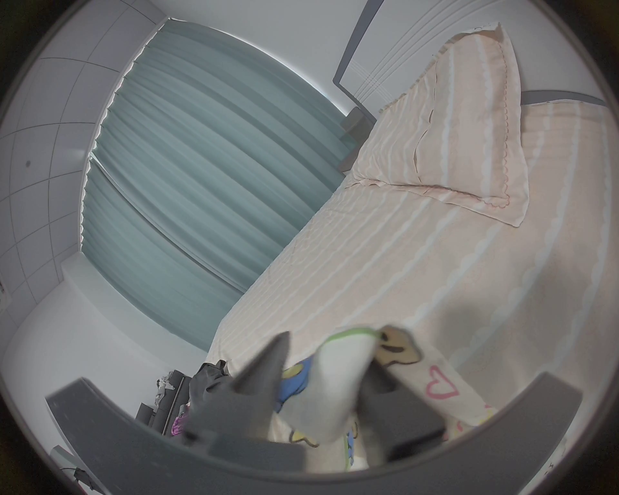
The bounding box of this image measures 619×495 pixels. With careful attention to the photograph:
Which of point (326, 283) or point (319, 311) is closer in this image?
point (319, 311)

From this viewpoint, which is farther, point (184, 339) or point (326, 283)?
point (184, 339)

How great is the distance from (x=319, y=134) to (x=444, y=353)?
1.409m

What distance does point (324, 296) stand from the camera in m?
0.389

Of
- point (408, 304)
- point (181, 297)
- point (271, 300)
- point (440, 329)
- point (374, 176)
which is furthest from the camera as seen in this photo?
point (181, 297)

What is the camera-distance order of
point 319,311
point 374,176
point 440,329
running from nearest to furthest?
point 440,329
point 319,311
point 374,176

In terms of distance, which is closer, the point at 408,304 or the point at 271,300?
the point at 408,304

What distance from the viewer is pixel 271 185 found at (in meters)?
1.227

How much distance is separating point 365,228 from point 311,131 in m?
1.094

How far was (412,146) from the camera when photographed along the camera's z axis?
0.967ft

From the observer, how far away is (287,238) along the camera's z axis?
4.601 feet

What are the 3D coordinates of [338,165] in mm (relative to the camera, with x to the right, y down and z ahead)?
(234, -656, 1239)

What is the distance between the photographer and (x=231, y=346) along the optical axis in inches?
27.51

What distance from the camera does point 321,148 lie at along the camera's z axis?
1175mm

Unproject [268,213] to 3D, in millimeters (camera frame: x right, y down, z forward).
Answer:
(-332, -272, 1310)

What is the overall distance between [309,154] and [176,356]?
2.944 meters

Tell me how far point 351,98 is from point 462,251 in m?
1.023

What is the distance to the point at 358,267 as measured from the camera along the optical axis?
13.90 inches

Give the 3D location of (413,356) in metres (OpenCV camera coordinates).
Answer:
(0.117, 0.122, 0.147)

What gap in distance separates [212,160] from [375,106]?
3.843ft

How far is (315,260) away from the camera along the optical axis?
1.835 ft

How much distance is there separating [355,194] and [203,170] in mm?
1204

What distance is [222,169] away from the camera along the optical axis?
113.4 centimetres
